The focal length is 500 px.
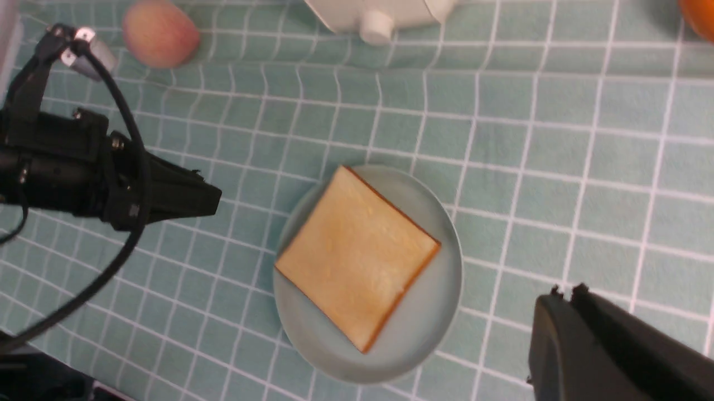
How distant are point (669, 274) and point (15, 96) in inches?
18.08

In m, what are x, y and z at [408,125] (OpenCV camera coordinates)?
(0.040, -0.084, 0.498)

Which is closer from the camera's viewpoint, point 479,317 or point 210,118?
point 479,317

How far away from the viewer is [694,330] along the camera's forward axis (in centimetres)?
35.9

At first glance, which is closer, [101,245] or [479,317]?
[479,317]

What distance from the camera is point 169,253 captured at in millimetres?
605

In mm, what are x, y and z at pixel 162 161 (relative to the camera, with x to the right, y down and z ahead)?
(-155, -36, 382)

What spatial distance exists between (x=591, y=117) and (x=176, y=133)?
483mm

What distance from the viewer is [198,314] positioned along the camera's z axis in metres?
0.56

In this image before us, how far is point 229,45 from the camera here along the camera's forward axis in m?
0.62

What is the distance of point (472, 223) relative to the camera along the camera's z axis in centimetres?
45.0

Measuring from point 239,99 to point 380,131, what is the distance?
7.84 inches

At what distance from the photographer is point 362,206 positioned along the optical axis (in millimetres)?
439

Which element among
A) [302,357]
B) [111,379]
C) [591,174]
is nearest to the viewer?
[591,174]

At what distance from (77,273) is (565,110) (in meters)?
0.60

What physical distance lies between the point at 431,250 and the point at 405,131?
14.2 cm

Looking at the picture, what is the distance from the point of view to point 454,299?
0.44m

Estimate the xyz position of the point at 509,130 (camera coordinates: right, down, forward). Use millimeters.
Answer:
(125, -71, 449)

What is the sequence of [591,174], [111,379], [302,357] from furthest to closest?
1. [111,379]
2. [302,357]
3. [591,174]

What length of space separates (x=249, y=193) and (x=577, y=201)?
341 mm

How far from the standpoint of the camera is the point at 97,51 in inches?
14.09

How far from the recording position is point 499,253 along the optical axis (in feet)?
1.42

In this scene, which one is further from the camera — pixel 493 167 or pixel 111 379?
pixel 111 379
